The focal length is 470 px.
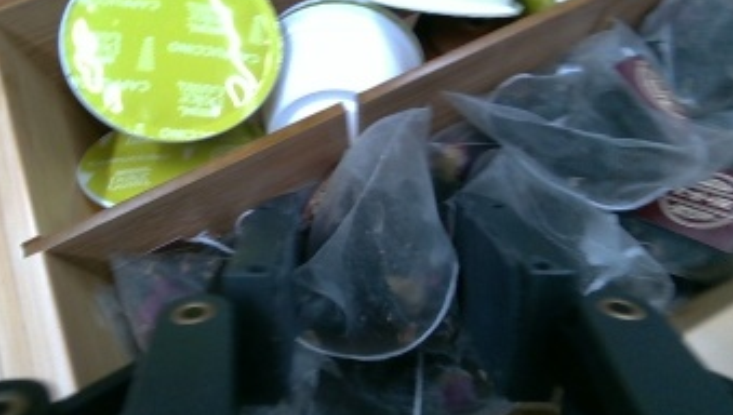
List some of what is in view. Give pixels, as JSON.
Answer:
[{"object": "clear pyramid tea bag", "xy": [381, 230]}]

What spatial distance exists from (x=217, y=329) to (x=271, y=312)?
0.034 ft

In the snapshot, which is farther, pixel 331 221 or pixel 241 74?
pixel 241 74

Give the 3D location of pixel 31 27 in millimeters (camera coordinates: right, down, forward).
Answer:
(-88, -47, 116)

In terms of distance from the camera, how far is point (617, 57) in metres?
0.109

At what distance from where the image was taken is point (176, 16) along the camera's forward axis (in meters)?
0.113

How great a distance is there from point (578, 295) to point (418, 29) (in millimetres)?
99

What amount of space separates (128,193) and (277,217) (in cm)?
4.7

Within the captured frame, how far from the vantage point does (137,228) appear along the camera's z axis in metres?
0.094

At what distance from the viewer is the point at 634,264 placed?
10.4cm

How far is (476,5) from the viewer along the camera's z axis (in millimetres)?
125

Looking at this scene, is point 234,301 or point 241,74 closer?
point 234,301

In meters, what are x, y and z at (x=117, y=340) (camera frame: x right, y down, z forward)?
(-0.051, 0.027, 0.093)

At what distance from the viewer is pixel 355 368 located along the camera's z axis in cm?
9.6

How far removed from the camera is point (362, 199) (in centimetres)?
9.8

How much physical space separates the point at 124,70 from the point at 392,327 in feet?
0.282

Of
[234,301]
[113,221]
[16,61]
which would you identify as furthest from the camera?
[16,61]

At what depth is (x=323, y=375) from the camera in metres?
0.094
